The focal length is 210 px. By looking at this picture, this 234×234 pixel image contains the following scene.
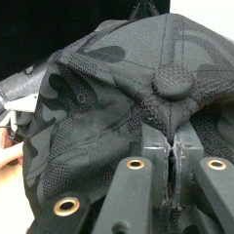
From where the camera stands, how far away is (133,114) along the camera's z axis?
104 mm

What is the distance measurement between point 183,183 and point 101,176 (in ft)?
0.128

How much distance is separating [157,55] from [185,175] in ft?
0.213

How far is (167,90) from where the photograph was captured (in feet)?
0.301

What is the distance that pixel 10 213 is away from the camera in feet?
1.344

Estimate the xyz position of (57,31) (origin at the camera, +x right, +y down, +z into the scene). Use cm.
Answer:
(-40.4, -59.6, 154.0)

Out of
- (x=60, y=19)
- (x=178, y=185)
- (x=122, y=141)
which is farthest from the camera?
(x=60, y=19)

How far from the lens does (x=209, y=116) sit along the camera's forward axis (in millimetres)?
108

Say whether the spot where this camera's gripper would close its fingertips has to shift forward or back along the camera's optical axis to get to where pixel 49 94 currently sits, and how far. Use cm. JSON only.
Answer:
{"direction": "forward", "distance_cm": 3.1}

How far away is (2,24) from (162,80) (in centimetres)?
149.0

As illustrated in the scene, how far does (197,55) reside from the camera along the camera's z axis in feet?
0.366

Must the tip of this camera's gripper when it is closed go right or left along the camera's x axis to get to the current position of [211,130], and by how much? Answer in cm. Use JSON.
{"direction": "right", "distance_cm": 2.6}

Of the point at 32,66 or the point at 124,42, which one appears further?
the point at 32,66

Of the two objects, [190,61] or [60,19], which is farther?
[60,19]

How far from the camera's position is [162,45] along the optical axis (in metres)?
0.118

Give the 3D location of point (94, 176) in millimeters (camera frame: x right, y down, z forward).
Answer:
(-10, 28, 101)

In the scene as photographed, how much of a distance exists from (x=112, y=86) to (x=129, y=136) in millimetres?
26

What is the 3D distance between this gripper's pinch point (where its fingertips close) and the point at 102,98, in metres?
0.035

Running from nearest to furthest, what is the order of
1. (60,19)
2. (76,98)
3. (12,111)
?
1. (76,98)
2. (12,111)
3. (60,19)

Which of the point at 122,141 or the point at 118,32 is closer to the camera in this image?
the point at 122,141

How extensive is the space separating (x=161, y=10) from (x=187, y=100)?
145.3cm

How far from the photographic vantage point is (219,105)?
0.104 m

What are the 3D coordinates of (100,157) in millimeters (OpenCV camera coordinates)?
(-7, 19, 100)

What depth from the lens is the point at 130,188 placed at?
62 mm

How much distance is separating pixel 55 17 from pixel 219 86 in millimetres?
1577

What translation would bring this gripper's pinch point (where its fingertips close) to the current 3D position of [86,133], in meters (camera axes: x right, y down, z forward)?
(-0.041, 0.002, 0.009)

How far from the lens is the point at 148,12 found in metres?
1.385
